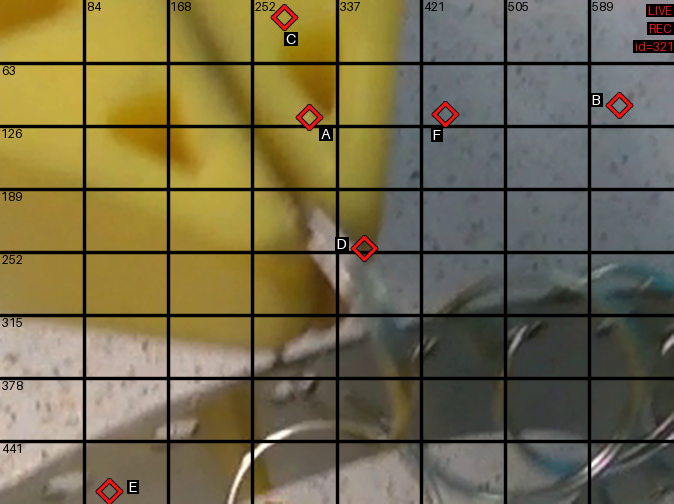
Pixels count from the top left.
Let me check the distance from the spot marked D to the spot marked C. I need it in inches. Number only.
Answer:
0.7
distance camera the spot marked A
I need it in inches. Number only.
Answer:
2.5
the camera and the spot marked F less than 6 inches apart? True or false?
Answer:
false
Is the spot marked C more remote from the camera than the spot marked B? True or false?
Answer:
false
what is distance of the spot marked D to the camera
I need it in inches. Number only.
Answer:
2.5
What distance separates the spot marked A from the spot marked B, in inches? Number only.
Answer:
11.4
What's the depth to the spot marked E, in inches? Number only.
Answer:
4.0
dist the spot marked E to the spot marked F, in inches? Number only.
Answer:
9.6
